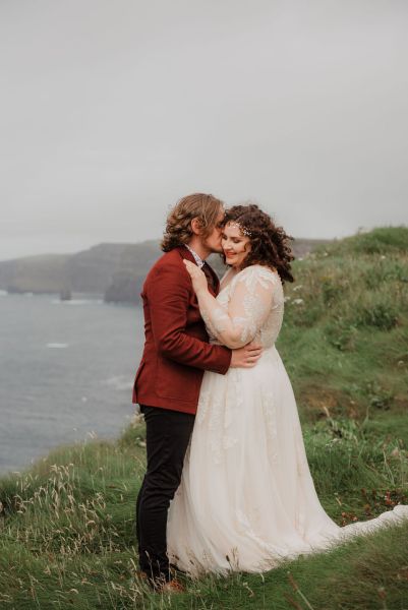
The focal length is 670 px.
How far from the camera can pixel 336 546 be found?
14.4 ft

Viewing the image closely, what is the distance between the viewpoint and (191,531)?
4918 mm

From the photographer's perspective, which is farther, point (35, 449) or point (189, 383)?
point (35, 449)

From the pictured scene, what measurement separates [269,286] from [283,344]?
335 inches

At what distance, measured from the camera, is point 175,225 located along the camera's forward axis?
191 inches

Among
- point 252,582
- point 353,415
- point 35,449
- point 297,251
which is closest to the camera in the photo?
point 252,582

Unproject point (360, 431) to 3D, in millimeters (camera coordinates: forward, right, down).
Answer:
(8305, 1956, 1581)

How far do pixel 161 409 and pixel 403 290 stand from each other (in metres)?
8.72

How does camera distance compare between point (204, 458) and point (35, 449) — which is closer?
point (204, 458)

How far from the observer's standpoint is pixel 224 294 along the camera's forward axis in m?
5.00

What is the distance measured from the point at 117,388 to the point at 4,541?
66.3 metres

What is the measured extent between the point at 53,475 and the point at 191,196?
169 inches

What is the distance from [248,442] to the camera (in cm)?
485

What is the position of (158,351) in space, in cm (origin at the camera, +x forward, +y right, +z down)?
(465, -32, 32)

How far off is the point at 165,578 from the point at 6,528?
2.35 metres

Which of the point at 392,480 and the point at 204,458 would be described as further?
the point at 392,480

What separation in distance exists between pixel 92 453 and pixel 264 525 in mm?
4484

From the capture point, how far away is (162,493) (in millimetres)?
4691

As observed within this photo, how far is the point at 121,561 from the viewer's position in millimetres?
5137

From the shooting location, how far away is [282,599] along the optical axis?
3854 mm

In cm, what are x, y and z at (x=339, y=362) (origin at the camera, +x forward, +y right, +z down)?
(1062, 216, 92)

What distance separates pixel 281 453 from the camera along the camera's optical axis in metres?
5.07

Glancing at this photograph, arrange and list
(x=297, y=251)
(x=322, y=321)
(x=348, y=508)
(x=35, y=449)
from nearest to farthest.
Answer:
(x=348, y=508)
(x=322, y=321)
(x=297, y=251)
(x=35, y=449)
